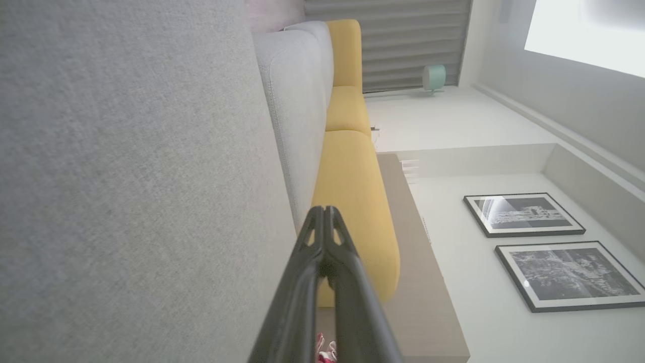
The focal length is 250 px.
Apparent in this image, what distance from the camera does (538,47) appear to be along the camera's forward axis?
2259 mm

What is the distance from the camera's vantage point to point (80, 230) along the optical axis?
4.63 inches

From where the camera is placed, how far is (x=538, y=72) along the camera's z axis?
92.68 inches

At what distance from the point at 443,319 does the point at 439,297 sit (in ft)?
0.305

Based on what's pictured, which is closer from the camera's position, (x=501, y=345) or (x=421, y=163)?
(x=501, y=345)

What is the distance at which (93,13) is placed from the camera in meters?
0.123

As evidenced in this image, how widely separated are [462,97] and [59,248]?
12.341 ft

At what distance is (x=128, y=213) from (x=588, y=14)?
3.034m

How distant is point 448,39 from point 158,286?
4142 millimetres

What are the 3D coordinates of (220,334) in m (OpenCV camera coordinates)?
(-0.096, 0.135, 0.229)

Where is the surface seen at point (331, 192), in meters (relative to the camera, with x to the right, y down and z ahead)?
(0.041, 0.000, 1.101)

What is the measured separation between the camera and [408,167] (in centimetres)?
211.7

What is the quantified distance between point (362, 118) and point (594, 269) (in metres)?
1.652

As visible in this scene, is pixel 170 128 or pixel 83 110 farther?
pixel 170 128

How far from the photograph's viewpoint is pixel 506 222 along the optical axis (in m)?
1.615

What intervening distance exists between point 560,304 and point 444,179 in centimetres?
119.4

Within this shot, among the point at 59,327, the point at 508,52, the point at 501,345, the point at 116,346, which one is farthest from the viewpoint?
the point at 508,52

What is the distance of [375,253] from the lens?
0.836m

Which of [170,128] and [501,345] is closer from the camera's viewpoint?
[170,128]

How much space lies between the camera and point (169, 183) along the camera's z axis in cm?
17.4

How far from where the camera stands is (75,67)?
0.376 feet

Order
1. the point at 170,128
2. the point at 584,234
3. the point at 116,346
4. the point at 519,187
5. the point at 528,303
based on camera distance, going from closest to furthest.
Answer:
the point at 116,346 → the point at 170,128 → the point at 528,303 → the point at 584,234 → the point at 519,187

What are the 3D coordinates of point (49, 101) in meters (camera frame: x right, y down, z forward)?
(-0.124, -0.041, 0.104)
